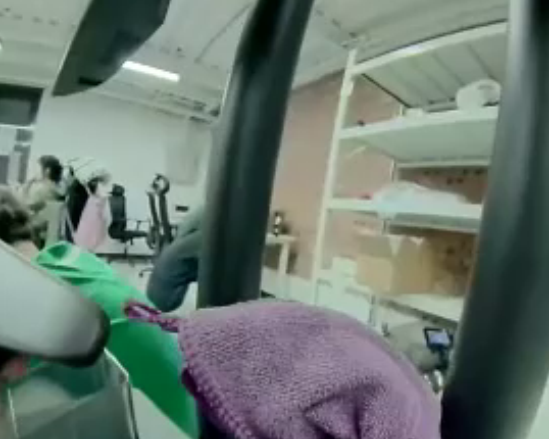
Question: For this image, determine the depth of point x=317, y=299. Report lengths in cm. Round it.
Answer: 184 cm or so.

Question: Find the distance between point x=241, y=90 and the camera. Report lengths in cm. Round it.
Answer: Around 24 cm.

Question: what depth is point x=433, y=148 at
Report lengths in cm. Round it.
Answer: 162 cm from the camera.

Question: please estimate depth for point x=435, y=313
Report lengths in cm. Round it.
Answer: Point x=435, y=313 sits about 108 cm away.

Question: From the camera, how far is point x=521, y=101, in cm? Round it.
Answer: 11 cm, roughly.

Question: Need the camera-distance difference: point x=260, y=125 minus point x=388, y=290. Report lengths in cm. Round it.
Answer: Depth difference is -96 cm.

